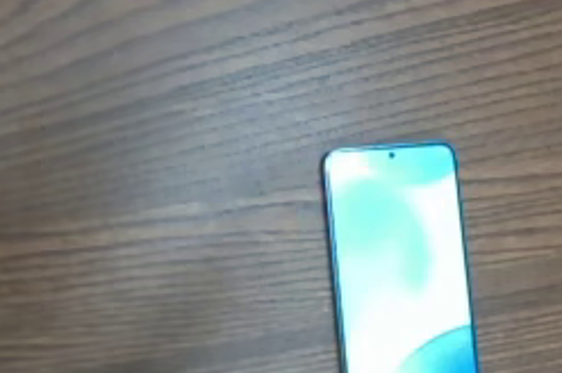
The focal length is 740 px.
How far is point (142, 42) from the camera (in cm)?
38.3
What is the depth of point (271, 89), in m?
0.40
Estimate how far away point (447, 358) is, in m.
0.40
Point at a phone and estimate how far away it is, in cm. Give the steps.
Pixel: (394, 214)
Edges: (335, 301), (468, 288)
Apparent span = √((468 − 335)² + (301 − 288)²) = 134 px
True span ≈ 7.5 cm
Distance from the camera = focal length × true span / apparent span = 740 × 7.5 / 134 = 41.4 cm
